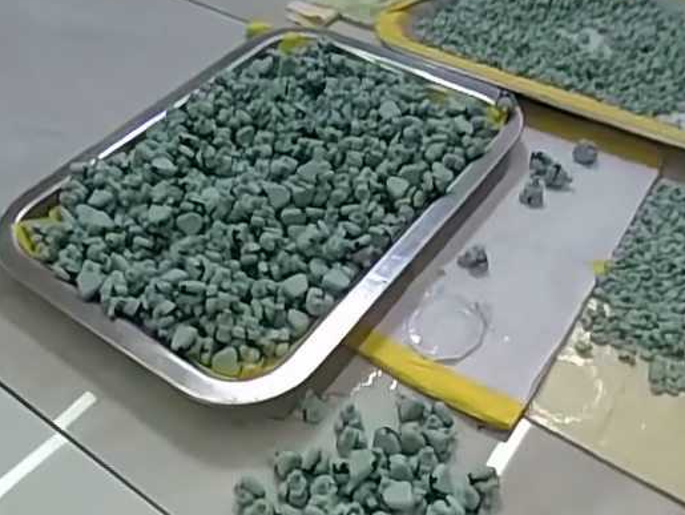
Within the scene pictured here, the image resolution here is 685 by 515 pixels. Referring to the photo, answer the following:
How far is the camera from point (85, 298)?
0.346 meters

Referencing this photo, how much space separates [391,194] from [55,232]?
172 mm

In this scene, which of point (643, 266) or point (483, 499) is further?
point (643, 266)

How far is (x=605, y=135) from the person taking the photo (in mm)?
440

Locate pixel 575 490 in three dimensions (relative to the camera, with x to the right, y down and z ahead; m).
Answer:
(0.094, 0.094, 0.308)

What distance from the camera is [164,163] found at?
1.293 ft

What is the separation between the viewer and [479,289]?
1.224 ft

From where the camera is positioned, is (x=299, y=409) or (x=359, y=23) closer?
(x=299, y=409)

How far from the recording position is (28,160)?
445 millimetres

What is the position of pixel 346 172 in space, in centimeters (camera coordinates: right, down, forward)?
(0.2, -4.4, 38.6)

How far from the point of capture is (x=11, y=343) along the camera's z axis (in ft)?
1.162

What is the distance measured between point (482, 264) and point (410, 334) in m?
0.057

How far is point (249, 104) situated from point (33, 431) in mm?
220

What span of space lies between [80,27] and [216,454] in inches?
14.25

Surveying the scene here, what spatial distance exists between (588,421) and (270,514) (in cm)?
14.1

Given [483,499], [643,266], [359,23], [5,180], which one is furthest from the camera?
[359,23]

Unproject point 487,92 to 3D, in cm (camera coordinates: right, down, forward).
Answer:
(8.9, -10.1, 46.0)

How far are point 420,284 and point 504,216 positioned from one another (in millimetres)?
72

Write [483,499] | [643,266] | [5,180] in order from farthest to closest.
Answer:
[5,180] → [643,266] → [483,499]

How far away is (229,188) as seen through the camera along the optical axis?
389 mm

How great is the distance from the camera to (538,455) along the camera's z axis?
1.039 ft

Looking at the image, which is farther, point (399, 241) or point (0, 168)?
point (0, 168)

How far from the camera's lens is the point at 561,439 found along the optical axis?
321 millimetres
